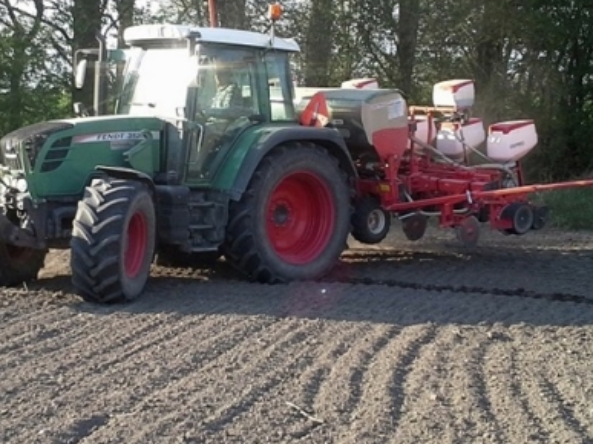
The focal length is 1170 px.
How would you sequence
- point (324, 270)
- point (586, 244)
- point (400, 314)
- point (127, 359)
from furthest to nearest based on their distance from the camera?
point (586, 244) → point (324, 270) → point (400, 314) → point (127, 359)

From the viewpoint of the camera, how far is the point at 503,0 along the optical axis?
17454mm

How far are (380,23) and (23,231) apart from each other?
1063 centimetres

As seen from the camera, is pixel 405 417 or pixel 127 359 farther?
pixel 127 359

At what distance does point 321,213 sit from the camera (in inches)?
401

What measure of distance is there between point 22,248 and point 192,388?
12.0ft

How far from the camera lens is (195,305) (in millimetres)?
8343

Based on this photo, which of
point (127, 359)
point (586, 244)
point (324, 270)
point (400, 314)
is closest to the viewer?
point (127, 359)

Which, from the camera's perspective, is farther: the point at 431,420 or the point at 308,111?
the point at 308,111

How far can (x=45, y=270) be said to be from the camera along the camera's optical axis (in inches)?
396

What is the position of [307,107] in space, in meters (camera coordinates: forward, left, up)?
(10.34, -0.10, 1.01)

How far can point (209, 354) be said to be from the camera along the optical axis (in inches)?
265

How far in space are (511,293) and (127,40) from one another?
376cm

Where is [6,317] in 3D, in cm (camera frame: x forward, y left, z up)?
(777, 193, -64)

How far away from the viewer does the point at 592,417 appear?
5611mm

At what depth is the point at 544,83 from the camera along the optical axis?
1764cm

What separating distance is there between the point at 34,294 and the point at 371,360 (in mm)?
3125

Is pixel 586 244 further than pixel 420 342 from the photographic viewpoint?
Yes

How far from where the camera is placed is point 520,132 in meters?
11.8

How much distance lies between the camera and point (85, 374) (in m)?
6.19

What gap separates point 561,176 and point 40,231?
1112 cm

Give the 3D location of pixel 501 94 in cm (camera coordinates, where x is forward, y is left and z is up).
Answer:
(1777, -312, 195)

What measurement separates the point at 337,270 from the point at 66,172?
2.96 meters
